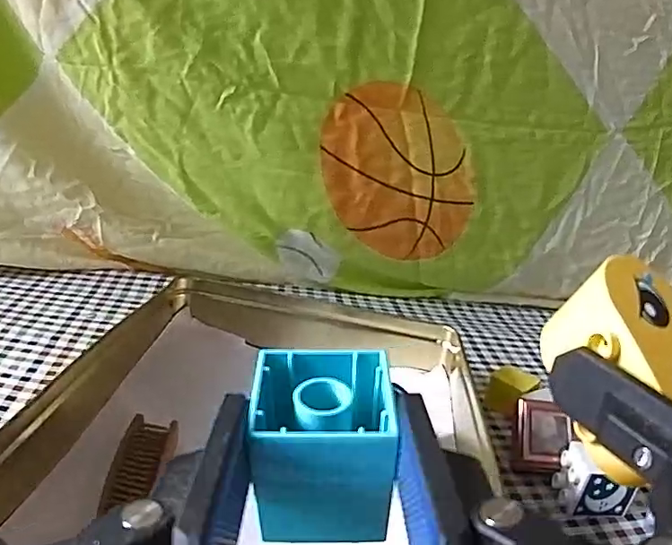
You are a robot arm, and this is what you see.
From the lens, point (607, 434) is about 112 millimeters away.
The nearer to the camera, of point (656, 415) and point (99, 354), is point (656, 415).
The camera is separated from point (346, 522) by 121 millimeters.
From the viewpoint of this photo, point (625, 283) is 138 millimeters away.
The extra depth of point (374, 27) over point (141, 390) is 138 millimeters.
